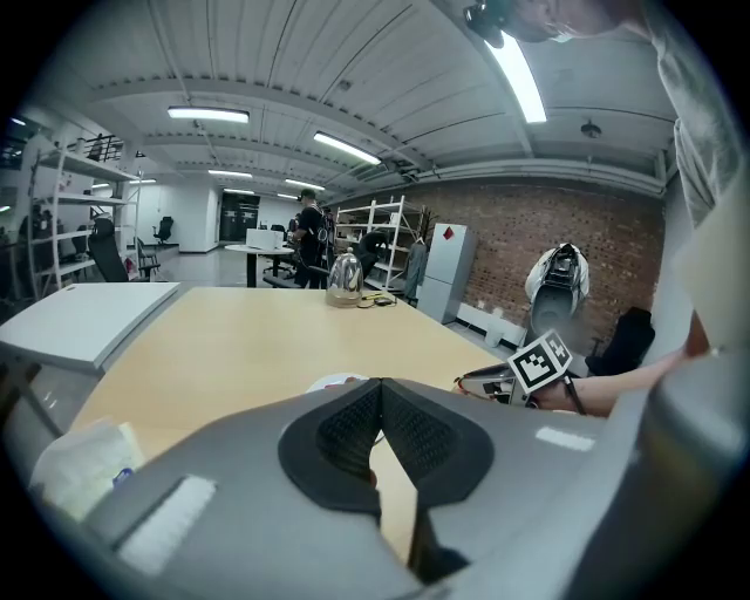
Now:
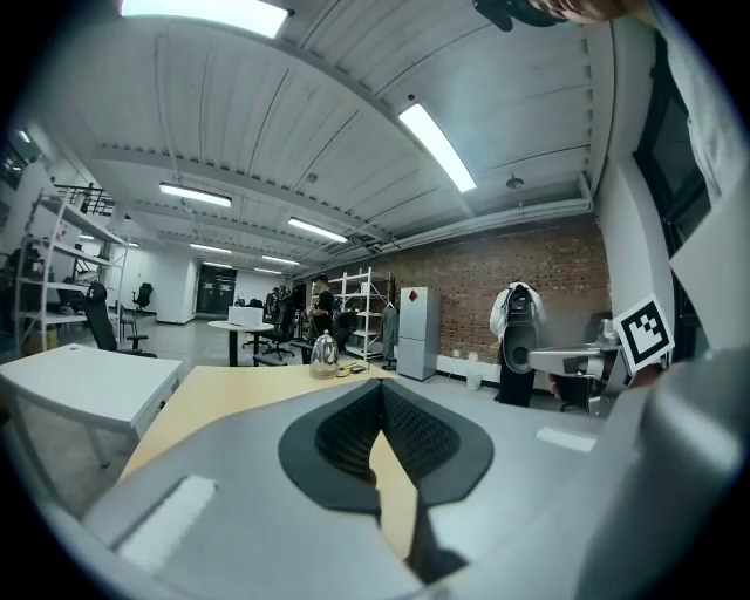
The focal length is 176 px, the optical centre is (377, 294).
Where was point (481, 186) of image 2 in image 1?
[551, 122]
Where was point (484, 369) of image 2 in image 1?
[506, 328]
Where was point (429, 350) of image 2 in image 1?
[453, 296]
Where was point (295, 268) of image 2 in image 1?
[321, 195]
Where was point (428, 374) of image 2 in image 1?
[447, 320]
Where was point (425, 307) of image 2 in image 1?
[460, 248]
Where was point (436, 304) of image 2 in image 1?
[471, 247]
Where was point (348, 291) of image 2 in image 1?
[376, 221]
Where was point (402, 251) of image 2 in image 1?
[442, 183]
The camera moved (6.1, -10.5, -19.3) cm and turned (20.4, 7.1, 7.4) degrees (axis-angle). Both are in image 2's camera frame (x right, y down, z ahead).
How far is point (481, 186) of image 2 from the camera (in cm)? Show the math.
In image 1: (551, 122)
Lens distortion: too large to triangulate
Depth ≈ 203.9 cm
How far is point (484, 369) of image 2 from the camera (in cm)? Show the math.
In image 1: (506, 328)
Lens distortion: too large to triangulate
Depth ≈ 240.6 cm
